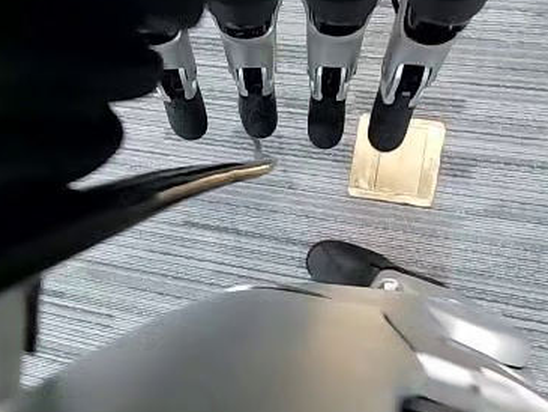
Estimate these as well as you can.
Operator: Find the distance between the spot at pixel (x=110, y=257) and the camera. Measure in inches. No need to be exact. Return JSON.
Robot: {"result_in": 27}
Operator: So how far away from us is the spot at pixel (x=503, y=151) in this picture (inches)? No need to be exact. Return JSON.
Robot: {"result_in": 22}
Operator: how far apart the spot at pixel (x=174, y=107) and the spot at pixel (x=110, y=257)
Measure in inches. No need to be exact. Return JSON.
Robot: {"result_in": 22}
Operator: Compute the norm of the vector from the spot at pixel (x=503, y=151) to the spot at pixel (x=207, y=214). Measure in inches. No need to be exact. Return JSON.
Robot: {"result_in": 15}
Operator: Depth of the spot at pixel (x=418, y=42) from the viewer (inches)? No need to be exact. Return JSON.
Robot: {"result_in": 5}
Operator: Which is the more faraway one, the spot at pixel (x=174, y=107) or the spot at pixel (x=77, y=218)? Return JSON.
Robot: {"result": "spot at pixel (x=174, y=107)"}
